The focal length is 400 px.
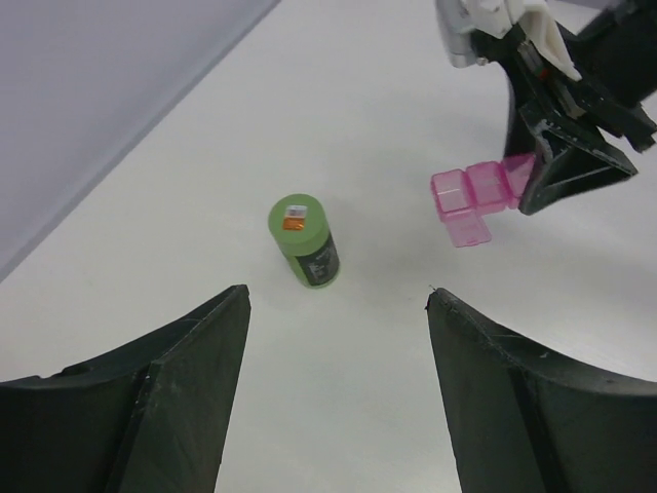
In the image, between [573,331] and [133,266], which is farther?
[133,266]

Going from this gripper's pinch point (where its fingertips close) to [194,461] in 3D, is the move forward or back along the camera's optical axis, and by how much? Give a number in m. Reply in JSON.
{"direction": "back", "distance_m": 0.053}

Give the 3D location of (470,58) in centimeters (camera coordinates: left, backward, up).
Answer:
(-7.2, -20.9, 9.9)

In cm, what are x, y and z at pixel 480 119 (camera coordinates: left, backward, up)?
(-18.2, -49.4, 15.8)

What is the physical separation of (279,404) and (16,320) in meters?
0.334

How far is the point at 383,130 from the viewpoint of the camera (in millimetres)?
508

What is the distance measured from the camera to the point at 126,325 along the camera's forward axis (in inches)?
17.21

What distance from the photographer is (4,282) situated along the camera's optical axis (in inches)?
19.18

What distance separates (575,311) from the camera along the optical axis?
14.79 inches

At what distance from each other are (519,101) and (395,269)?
201 millimetres

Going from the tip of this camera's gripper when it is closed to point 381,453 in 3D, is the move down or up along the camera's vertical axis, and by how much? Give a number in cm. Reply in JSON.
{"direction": "down", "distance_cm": 16.0}

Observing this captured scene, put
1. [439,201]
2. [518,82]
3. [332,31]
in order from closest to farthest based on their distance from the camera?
[518,82]
[439,201]
[332,31]

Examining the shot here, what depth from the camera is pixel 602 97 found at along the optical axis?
0.691ft

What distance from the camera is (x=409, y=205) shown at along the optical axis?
1.489 feet

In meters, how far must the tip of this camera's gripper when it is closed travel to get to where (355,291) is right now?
0.270

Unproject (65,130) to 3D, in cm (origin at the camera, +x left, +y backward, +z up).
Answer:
(34.0, -50.2, 14.7)

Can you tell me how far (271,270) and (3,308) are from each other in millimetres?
329

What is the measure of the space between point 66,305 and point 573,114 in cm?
52.3

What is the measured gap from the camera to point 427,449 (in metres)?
0.343

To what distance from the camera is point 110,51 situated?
505mm

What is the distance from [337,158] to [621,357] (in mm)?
358

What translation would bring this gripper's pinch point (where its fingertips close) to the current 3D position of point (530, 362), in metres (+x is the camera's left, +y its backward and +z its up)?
(-0.039, 0.069, -0.004)

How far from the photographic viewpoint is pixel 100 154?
0.555 metres

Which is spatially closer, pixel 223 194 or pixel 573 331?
pixel 573 331

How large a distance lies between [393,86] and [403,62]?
0.162ft

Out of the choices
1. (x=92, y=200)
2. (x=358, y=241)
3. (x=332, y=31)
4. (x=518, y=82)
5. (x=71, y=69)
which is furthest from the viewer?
(x=332, y=31)

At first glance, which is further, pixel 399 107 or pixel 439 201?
pixel 399 107
